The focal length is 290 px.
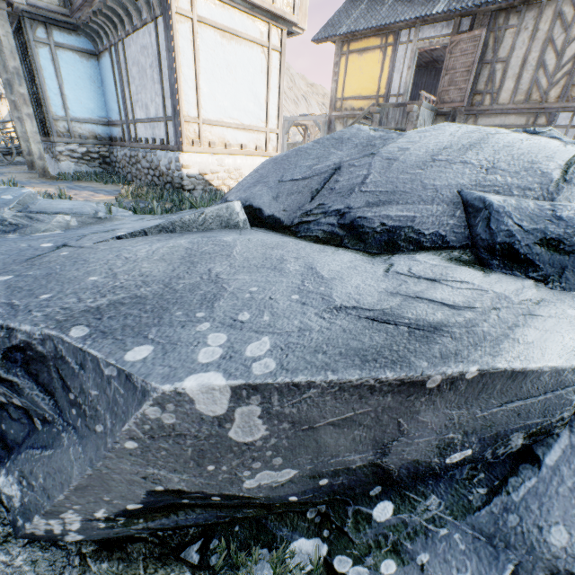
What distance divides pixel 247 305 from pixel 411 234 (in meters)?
2.09

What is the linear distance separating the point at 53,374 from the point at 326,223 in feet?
9.48

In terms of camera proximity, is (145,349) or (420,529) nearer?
(145,349)

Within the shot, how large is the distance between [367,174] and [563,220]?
2.00 meters

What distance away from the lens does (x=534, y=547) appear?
6.76ft

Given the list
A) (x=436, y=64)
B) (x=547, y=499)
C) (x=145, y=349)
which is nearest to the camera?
(x=145, y=349)

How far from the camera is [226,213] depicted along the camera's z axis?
3.27 m

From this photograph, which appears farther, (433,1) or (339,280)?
(433,1)

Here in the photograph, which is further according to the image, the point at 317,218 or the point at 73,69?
the point at 73,69

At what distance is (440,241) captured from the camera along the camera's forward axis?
9.98ft

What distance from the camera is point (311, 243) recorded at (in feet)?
10.2

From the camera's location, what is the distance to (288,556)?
249 centimetres

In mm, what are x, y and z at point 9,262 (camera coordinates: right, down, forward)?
(-2076, -184, 2146)

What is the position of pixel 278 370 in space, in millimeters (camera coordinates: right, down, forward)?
(-52, 456, 1577)

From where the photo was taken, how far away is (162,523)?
2385 millimetres

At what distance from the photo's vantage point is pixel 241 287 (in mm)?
2229

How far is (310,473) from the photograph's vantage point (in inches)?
83.9

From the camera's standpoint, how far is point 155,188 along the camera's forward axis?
648 cm

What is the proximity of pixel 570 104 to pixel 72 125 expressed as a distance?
15.4 meters

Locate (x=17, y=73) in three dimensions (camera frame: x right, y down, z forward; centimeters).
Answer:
(-721, -572, 768)

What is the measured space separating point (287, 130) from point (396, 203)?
15162 millimetres

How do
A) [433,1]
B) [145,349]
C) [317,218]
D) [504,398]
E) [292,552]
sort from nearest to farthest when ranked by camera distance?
[145,349], [504,398], [292,552], [317,218], [433,1]

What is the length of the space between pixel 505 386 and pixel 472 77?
12498 mm
